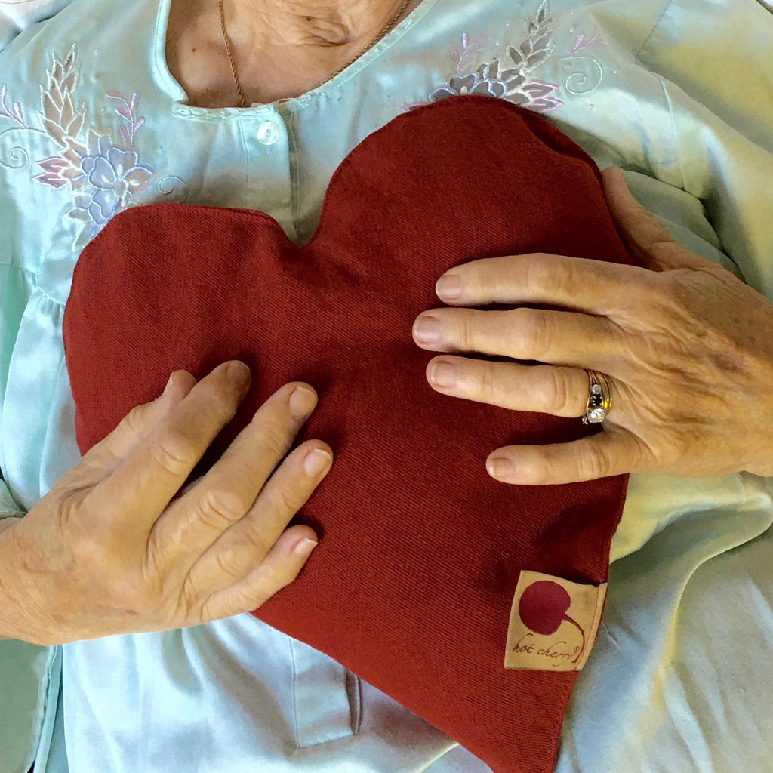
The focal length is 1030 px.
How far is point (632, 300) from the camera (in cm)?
41.4
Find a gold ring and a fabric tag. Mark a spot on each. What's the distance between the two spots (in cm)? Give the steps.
Gold ring: pixel (598, 398), depth ≈ 41.2 cm
Fabric tag: pixel (552, 623), depth ≈ 40.8 cm
Difference across the image ≈ 9.1 cm
Depth difference = 41.2 − 40.8 = 0.4 cm
Total distance = √(difference across the image² + depth difference²) = √(9.1² + 0.4²) = 9.1 cm
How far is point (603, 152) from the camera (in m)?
0.501
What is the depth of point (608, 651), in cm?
44.8
